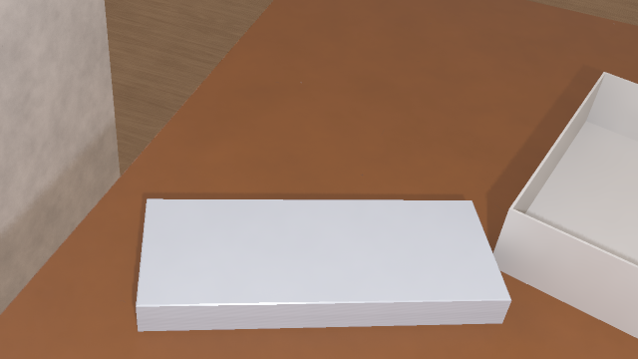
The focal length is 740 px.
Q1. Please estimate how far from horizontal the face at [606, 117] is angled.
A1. About 90°.

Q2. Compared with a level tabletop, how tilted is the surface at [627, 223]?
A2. About 0°.

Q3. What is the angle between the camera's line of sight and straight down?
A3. About 50°.

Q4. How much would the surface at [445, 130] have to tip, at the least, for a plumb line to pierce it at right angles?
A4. About 0°.

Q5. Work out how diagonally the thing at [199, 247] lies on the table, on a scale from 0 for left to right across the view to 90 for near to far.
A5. About 6°.

